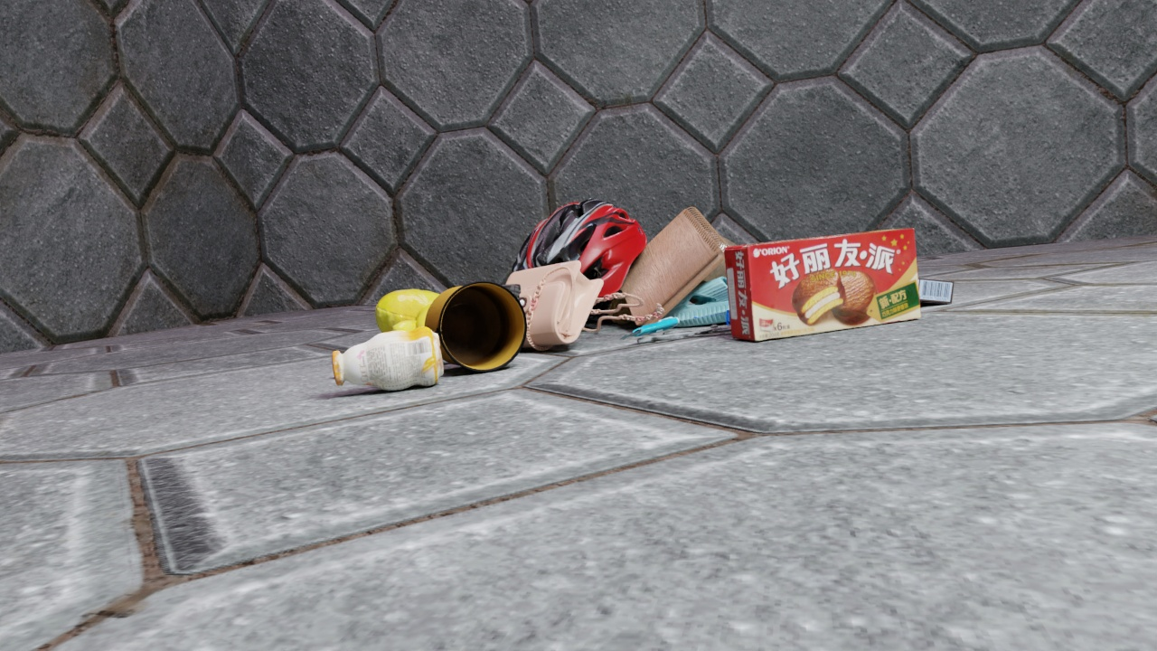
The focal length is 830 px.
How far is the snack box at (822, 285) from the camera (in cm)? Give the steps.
Edge pixels: (729, 296), (918, 276)
Actual size ~ 23.0 cm
Size in the image = sqrt((918 - 729)**2 + (296 - 276)**2) = 190 px
Depth = focal length * actual size / size in the image = 830 * 23.0 / 190 = 100.5 cm
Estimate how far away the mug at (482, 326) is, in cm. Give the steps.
Edge pixels: (424, 324), (526, 324)
Actual size ~ 11.8 cm
Size in the image = 526 - 424 = 102 px
Depth = focal length * actual size / size in the image = 830 * 11.8 / 102 = 96.0 cm
